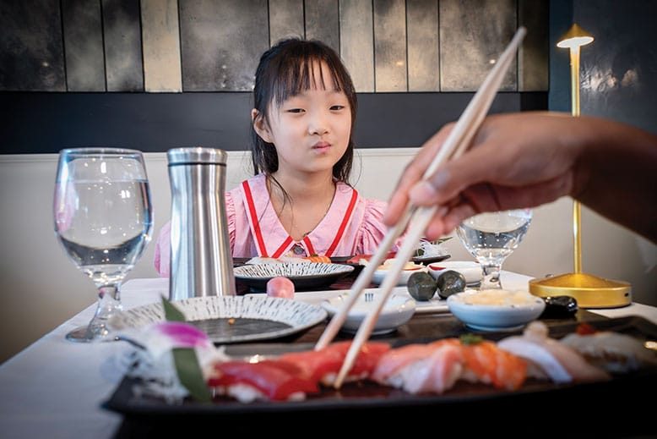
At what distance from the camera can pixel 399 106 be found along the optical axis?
295 centimetres

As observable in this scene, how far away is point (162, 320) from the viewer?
0.65 m

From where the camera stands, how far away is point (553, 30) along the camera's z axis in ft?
9.69

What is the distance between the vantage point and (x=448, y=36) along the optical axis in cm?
292

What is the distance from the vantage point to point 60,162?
73 cm

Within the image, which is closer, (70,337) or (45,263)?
(70,337)

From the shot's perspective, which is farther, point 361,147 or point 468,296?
point 361,147

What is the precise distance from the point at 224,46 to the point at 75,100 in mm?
808

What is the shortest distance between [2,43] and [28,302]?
1.30m

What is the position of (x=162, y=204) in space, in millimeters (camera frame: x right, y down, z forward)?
(-742, -68, 2322)

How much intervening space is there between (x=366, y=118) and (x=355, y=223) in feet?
3.58

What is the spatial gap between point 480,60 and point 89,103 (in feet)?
7.02

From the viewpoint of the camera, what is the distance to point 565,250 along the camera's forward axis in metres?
2.49

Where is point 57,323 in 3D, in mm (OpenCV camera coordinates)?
(-1181, 452, 2260)

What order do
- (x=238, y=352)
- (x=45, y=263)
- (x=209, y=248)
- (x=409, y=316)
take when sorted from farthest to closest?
(x=45, y=263)
(x=209, y=248)
(x=409, y=316)
(x=238, y=352)

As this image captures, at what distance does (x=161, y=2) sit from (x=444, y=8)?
1.53 meters

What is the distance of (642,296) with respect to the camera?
2400 millimetres

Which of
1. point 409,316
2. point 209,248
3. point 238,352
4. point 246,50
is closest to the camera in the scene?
point 238,352

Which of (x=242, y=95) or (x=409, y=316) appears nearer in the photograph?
(x=409, y=316)

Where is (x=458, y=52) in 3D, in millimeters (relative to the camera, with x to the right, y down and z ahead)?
(732, -940, 2934)

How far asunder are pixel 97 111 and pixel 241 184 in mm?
1140

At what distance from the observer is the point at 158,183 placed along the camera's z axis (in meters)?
2.34

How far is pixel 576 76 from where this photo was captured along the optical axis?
3.47 ft
